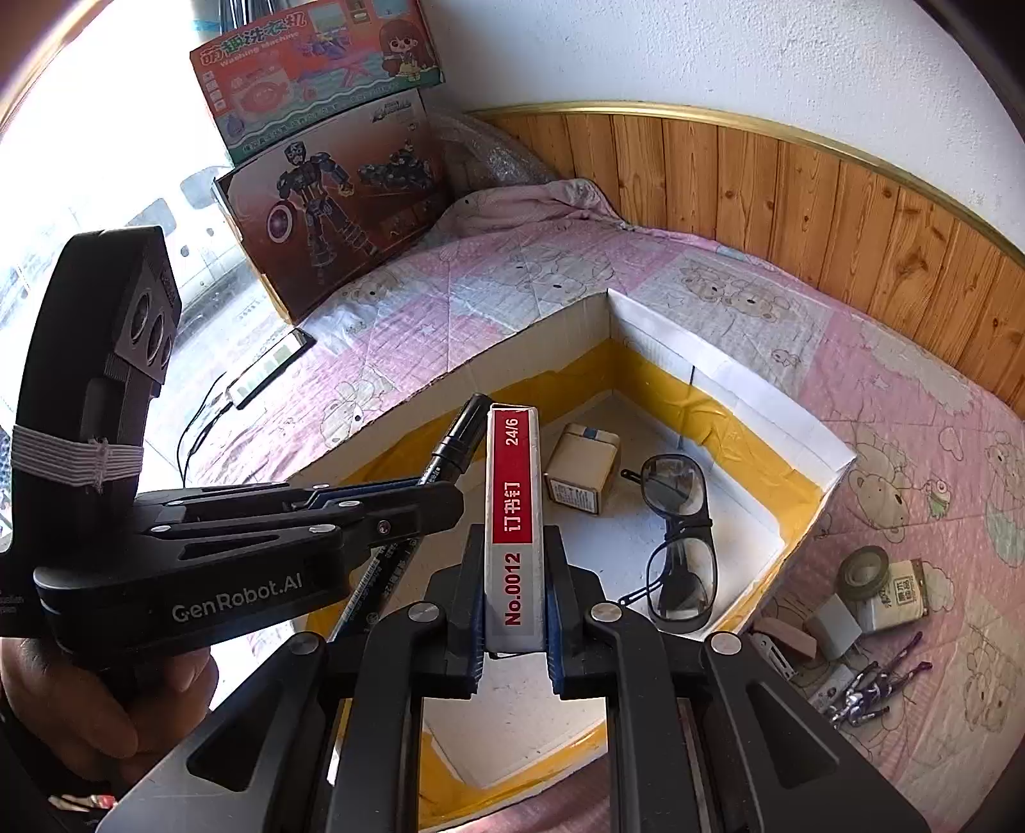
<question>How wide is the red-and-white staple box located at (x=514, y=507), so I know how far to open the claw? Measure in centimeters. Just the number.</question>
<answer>1.4</answer>
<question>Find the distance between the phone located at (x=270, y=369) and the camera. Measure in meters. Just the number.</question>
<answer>0.563</answer>
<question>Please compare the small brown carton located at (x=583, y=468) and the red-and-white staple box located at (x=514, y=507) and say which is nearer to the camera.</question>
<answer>red-and-white staple box</answer>
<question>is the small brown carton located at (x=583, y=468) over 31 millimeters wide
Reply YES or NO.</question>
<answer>YES</answer>
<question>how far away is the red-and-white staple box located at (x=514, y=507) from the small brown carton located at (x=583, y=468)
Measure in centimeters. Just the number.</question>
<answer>19.1</answer>
